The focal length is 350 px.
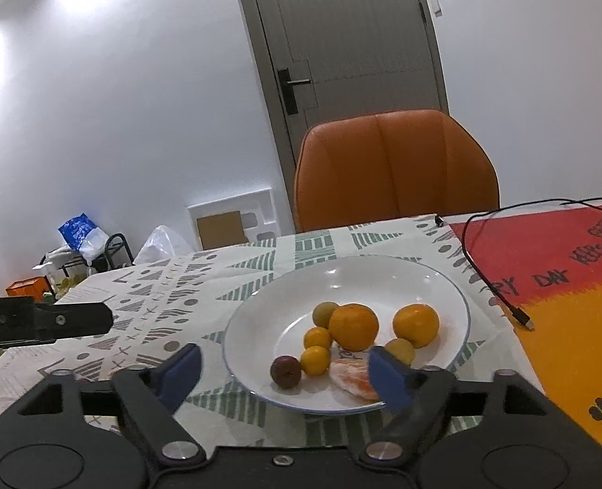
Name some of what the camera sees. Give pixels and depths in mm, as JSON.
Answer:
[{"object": "white plate", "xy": [436, 281], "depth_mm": 303}, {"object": "patterned tablecloth", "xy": [162, 304], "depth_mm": 437}, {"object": "dark red fruit", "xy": [285, 370], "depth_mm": 254}, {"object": "peeled orange", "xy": [350, 375], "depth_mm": 230}]

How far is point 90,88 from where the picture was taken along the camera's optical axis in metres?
1.553

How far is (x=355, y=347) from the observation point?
276mm

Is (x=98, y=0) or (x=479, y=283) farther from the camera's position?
(x=98, y=0)

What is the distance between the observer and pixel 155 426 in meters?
0.059

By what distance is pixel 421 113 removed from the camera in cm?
78.0

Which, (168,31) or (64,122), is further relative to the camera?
(64,122)

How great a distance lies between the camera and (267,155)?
1.704m

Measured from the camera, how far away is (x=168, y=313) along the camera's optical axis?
0.408 m

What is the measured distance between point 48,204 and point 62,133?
496 millimetres

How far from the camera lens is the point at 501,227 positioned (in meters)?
0.461

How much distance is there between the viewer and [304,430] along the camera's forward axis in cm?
22.4

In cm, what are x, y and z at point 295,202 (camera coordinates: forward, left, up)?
(72.3, 1.0, 8.7)

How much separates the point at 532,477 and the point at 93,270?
221.5 centimetres

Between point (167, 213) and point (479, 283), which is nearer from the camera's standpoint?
point (479, 283)

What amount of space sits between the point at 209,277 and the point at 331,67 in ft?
4.611

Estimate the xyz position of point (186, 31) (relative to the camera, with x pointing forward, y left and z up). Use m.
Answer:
(1.452, 0.559, 1.092)

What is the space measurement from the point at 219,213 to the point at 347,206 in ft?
3.788
